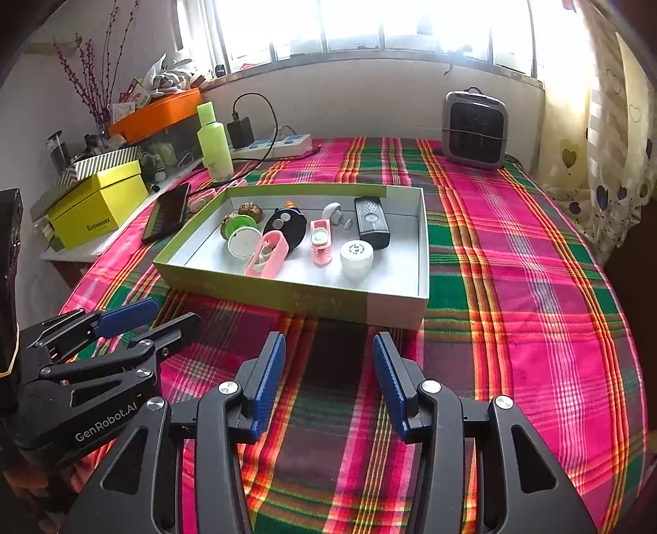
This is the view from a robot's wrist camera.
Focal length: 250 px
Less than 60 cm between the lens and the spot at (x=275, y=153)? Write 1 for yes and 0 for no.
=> 1
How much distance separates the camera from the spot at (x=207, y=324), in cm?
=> 19.3 cm
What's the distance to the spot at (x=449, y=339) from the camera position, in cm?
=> 15.8 cm
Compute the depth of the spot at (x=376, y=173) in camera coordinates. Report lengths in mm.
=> 354 mm
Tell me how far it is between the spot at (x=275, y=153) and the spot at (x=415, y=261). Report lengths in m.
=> 0.383 m
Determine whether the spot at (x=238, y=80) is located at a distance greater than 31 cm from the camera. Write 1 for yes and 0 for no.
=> 1
